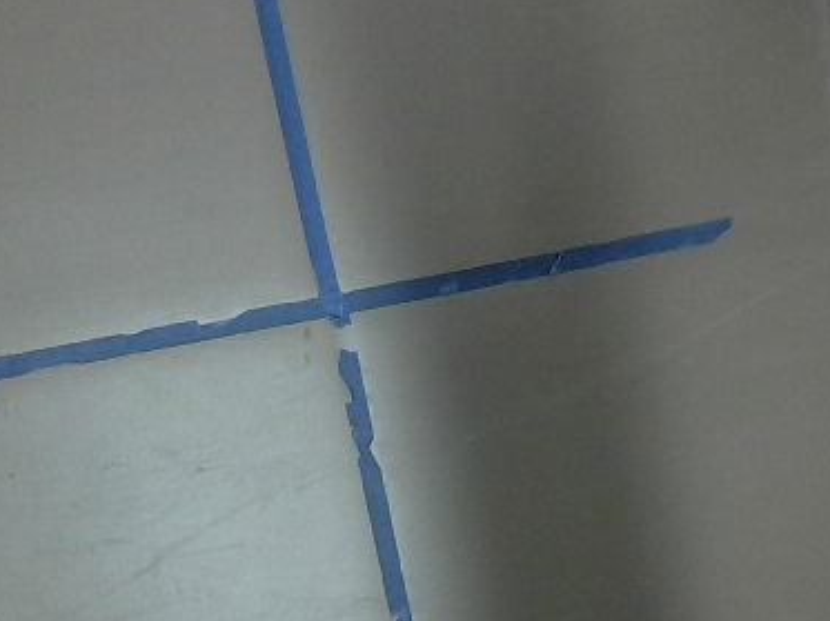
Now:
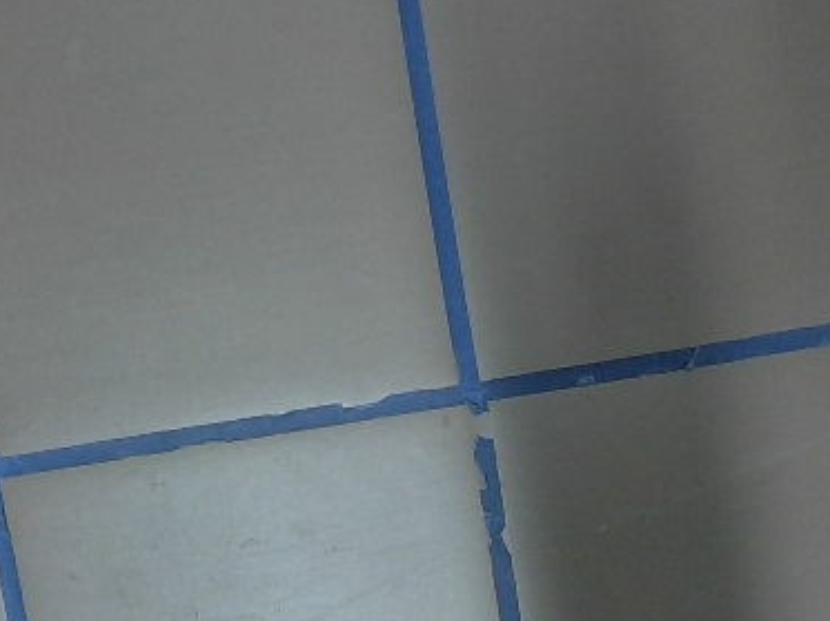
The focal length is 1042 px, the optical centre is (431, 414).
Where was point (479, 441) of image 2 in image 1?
[343, 354]
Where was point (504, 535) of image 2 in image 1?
[372, 448]
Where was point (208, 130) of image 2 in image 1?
[34, 30]
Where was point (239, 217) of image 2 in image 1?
[75, 124]
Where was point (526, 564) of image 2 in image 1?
[396, 476]
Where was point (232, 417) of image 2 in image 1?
[84, 338]
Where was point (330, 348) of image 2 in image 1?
[182, 262]
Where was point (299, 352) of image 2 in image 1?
[150, 268]
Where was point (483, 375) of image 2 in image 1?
[343, 286]
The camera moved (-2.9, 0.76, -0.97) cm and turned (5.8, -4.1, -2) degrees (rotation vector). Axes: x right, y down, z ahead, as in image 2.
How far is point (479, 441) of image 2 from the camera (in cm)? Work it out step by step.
Same point in image 1: (343, 354)
Lens distortion: small
Corrected for the turn = (343, 354) rotated by (-5.8, 4.1, 2) degrees = (418, 458)
Parallax in x = 418 - 479 = -61 px
Pixels from centre = 418 - 431 = -13 px
Depth = (focal length · move right - pixels from centre · move ahead) / parallax = (1042 · (-2.9) - (-13) · (-0.97)) / (-61) = (-3021.8 - 12.61) / (-61) = -3034.41 / (-61) = 49.7 cm
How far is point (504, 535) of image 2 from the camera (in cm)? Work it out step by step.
Same point in image 1: (372, 448)
Lens distortion: small
Corrected for the turn = (372, 448) rotated by (-5.8, 4.1, 2) degrees = (443, 553)
Parallax in x = 443 - 504 = -61 px
Pixels from centre = 443 - 431 = 12 px
Depth = (focal length · move right - pixels from centre · move ahead) / parallax = (1042 · (-2.9) - 12 · (-0.97)) / (-61) = (-3021.8 - (-11.64)) / (-61) = -3010.16 / (-61) = 49.3 cm
